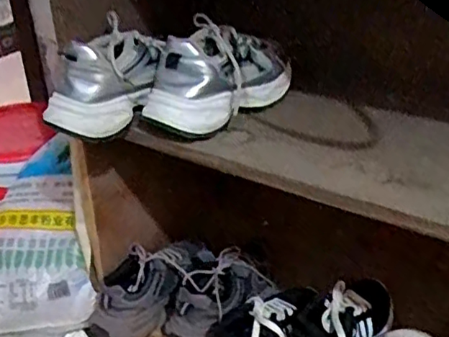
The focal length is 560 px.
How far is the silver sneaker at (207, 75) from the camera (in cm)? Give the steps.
Opposite edges: (164, 44), (286, 94)
Actual size across the line of sight ≈ 16.9 cm
Size in the image = √((286 − 164)² + (94 − 44)²) = 132 px
Distance from the camera = focal length × actual size ÷ size in the image = 560 × 16.9 ÷ 132 = 71.7 cm
